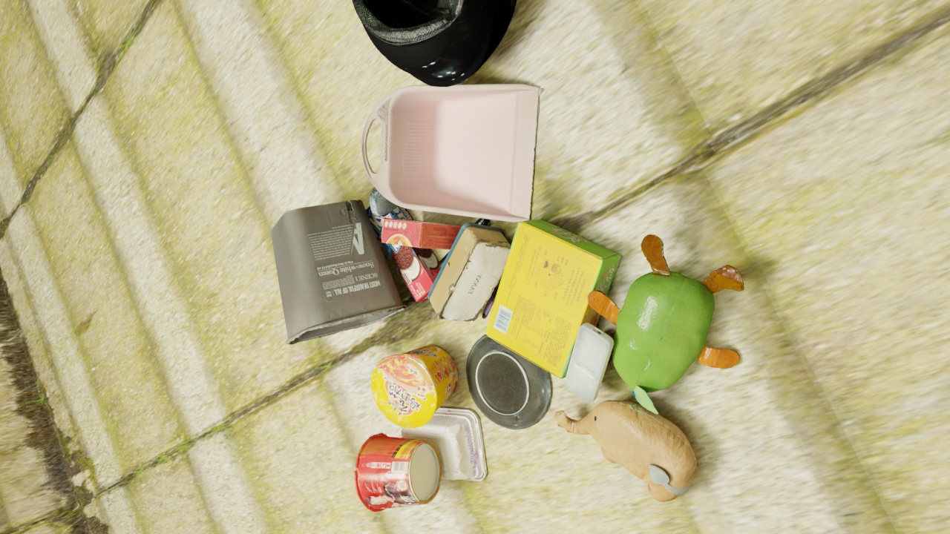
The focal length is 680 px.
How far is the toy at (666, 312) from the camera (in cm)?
96.8
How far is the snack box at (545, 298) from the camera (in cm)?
108.1
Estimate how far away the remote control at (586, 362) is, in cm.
101.9
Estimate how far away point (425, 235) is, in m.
1.156
